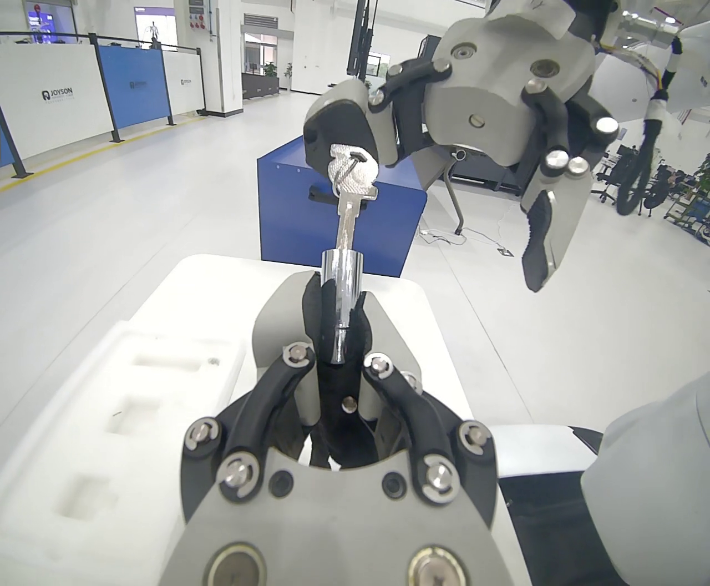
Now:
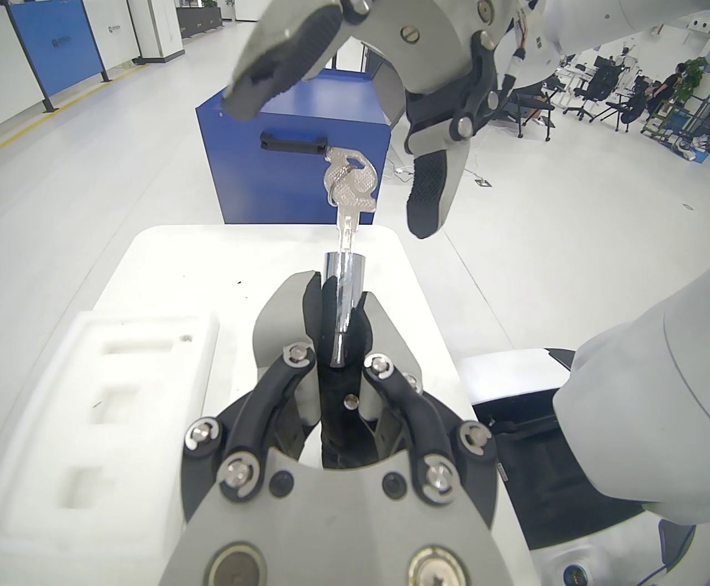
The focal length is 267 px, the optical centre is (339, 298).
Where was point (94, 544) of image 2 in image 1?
[87, 560]
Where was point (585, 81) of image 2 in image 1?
[608, 167]
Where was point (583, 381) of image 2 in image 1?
[612, 458]
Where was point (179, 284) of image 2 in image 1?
[214, 309]
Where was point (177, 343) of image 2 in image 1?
[204, 365]
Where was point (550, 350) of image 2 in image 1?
[575, 429]
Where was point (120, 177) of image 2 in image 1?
[169, 207]
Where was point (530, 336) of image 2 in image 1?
[552, 411]
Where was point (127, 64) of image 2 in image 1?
[191, 113]
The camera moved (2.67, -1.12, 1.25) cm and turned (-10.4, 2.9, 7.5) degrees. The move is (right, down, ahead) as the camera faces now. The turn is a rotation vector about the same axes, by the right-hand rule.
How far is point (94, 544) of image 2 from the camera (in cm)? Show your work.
Same point in image 1: (87, 560)
Lens distortion: too large to triangulate
Depth ≈ 21.8 cm
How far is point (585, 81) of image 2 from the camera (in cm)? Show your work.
Same point in image 1: (608, 167)
Lens distortion: too large to triangulate
Depth ≈ 395.3 cm
